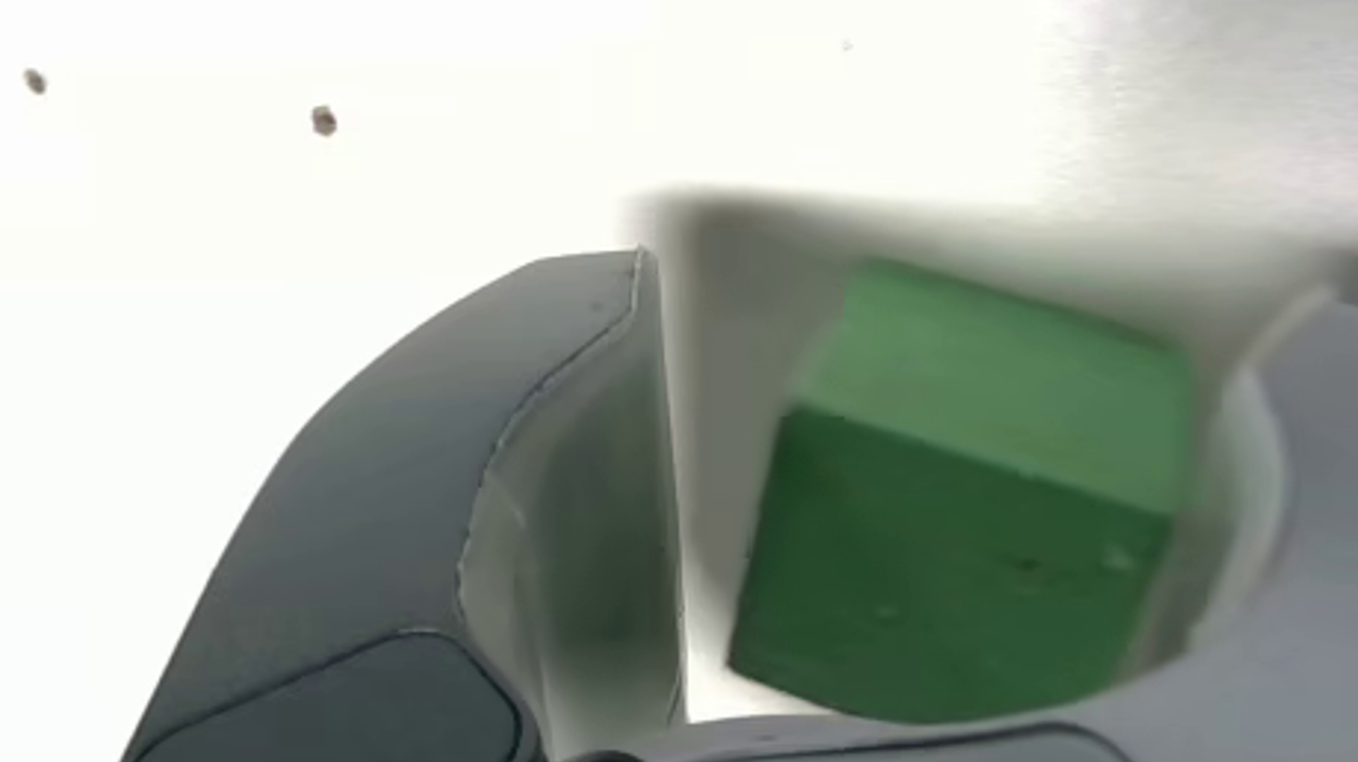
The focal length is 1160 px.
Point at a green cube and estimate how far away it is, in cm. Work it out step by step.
Location: (981, 450)
Edges: (776, 460), (1156, 567)
Size in the image = sqrt((1156 - 776)**2 + (567 - 460)**2) = 395 px
Physical size ~ 3.9 cm
Distance = focal length * physical size / size in the image = 1160 * 3.9 / 395 = 11.5 cm
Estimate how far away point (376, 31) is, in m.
0.16
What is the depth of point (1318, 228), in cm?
12.9
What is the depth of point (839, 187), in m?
0.15
